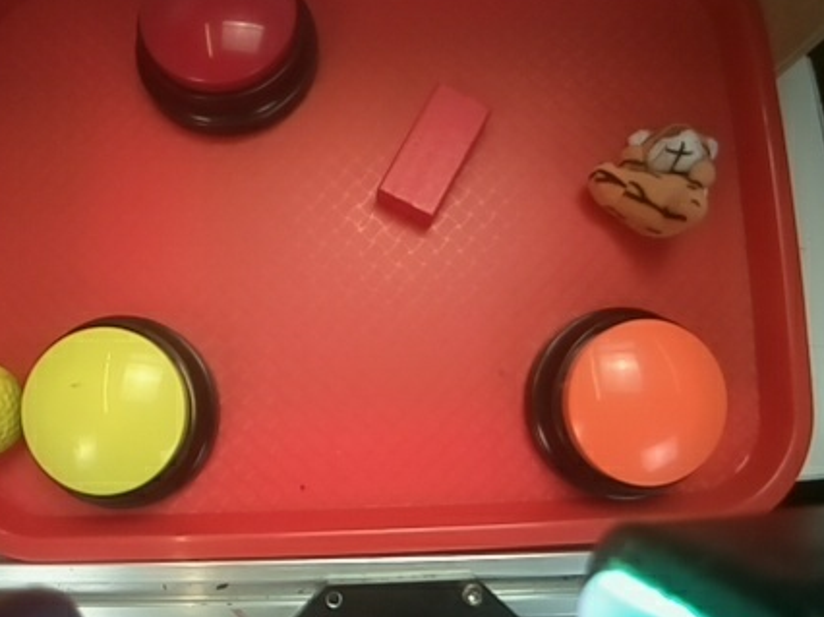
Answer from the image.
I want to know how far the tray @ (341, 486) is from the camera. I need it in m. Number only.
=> 0.286
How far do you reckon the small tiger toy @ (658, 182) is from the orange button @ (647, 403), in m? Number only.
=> 0.097
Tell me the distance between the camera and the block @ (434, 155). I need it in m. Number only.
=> 0.281
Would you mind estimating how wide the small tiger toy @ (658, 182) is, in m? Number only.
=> 0.052
